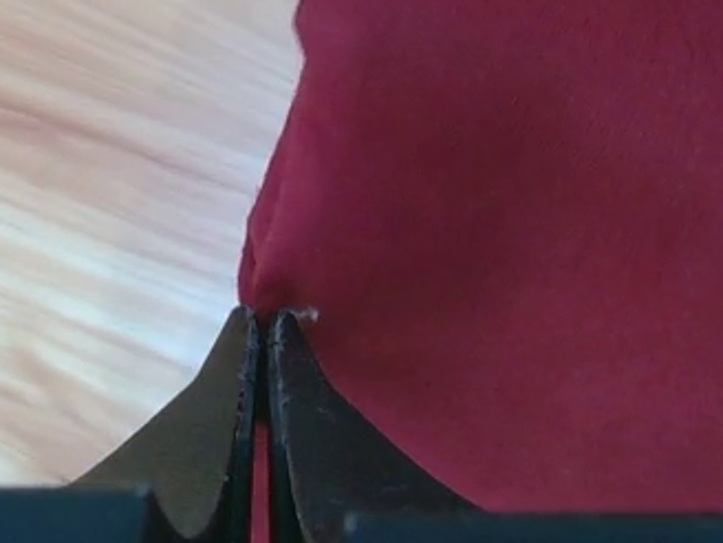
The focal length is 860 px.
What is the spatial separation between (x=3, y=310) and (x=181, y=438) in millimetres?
127

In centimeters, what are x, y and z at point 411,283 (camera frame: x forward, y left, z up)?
(15.1, -0.8, -0.2)

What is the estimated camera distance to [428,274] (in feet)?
0.496

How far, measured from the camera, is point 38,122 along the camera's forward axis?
0.587ft

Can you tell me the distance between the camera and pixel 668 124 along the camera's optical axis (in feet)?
0.458

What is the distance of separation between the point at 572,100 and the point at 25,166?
0.116 metres

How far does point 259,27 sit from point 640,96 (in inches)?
2.76

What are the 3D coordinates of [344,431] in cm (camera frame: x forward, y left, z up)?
(9.4, 0.2, -1.7)

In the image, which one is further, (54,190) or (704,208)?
(54,190)

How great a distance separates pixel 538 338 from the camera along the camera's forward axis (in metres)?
0.156

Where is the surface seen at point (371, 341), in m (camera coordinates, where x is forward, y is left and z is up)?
(0.154, -0.001, -0.012)

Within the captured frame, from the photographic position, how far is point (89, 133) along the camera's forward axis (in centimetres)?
17.7

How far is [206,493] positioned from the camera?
7.5cm

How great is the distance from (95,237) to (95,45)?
42mm

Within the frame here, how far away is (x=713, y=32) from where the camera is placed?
0.135 meters

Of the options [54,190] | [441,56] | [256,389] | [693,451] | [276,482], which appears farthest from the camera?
[54,190]

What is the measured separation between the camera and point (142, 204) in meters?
0.180

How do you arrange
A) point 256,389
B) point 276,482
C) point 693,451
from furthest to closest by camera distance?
point 693,451, point 256,389, point 276,482

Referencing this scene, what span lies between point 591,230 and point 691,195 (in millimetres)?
16

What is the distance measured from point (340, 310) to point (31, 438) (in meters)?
0.103

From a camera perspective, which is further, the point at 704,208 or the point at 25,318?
the point at 25,318

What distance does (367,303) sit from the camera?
15.1cm

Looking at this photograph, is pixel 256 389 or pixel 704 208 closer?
pixel 256 389
